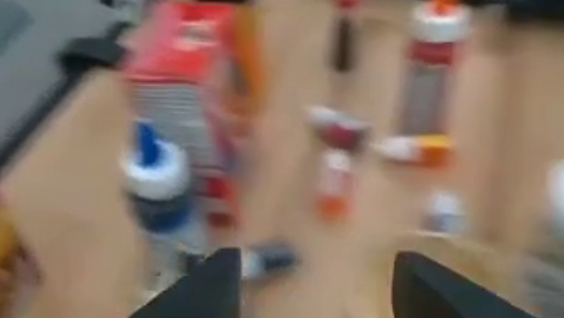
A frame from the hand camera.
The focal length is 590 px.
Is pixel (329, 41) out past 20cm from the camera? Yes.
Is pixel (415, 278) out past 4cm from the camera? Yes.
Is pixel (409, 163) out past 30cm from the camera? Yes.
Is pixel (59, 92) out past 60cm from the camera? No.
